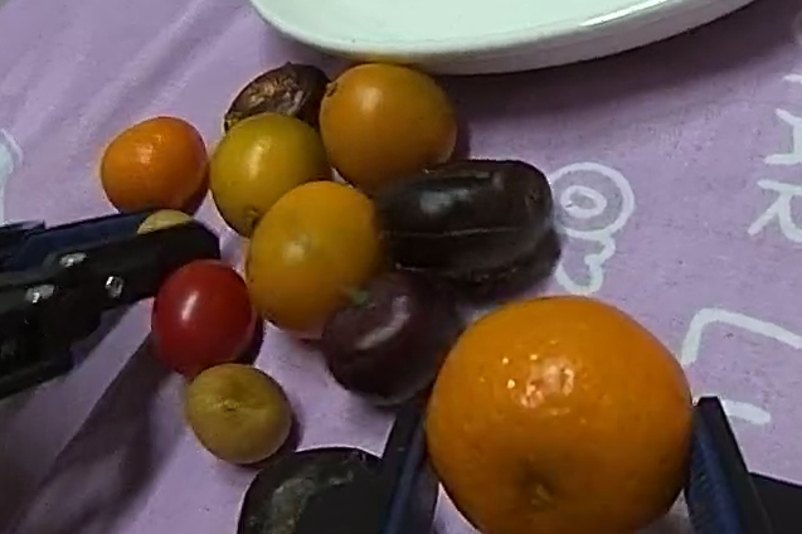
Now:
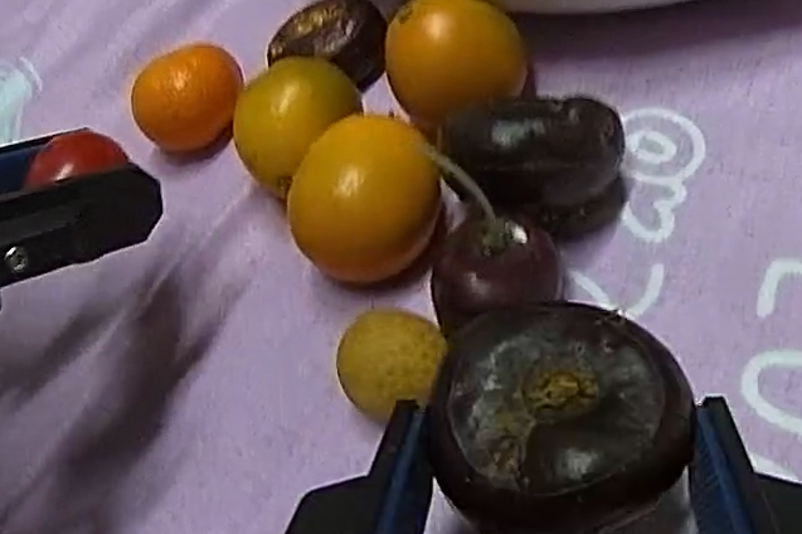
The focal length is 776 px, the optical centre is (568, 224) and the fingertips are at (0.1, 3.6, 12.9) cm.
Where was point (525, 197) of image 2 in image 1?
[453, 262]
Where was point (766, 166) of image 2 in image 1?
[692, 216]
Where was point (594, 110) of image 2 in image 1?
[520, 173]
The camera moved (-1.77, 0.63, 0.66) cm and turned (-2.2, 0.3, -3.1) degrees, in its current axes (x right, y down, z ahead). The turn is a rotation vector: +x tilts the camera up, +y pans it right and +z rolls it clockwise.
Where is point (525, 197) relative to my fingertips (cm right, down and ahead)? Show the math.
Same point in image 1: (453, 262)
Lens distortion: small
With the camera's turn undone = (453, 262) rotated by (2.2, -0.3, 3.1) degrees = (448, 226)
Shift in x = 448 − 525 = -77 px
Pixels from centre = 448 − 568 = -120 px
Depth = (focal length × move right − pixels from centre × move ahead) ÷ shift = (776 × (-1.77) − (-120) × 0.66) ÷ (-77) = (-1373.52 − (-79.2)) ÷ (-77) = -1294.32 ÷ (-77) = 16.8 cm
Right of the camera = (x − centre x) × depth ÷ focal length = (525 − 568) × 16.8 ÷ 776 = -0.9 cm
Down from the camera = (y − centre y) × depth ÷ focal length = (197 − 224) × 16.8 ÷ 776 = -0.6 cm
Offset = (right, down, depth) − fingertips = (-0.9, -0.6, 16.8) − (0.1, 3.6, 12.9) = (-1.0, -4.2, 3.9) cm
Between the fingers? no
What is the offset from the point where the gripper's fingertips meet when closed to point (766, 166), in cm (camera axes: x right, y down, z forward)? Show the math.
Same point in image 1: (692, 216)
Lens distortion: small
With the camera's turn undone = (692, 216) rotated by (2.2, -0.3, 3.1) degrees = (689, 193)
Shift in x = 689 − 766 = -77 px
Pixels from centre = 689 − 568 = 121 px
Depth = (focal length × move right − pixels from centre × move ahead) ÷ shift = (776 × (-1.77) − 121 × 0.66) ÷ (-77) = (-1373.52 − 79.86) ÷ (-77) = -1453.38 ÷ (-77) = 18.9 cm
Right of the camera = (x − centre x) × depth ÷ focal length = (766 − 568) × 18.9 ÷ 776 = 4.8 cm
Down from the camera = (y − centre y) × depth ÷ focal length = (166 − 224) × 18.9 ÷ 776 = -1.4 cm
Offset = (right, down, depth) − fingertips = (4.8, -1.4, 18.9) − (0.1, 3.6, 12.9) = (4.7, -5.0, 6.0) cm
Between the fingers? no
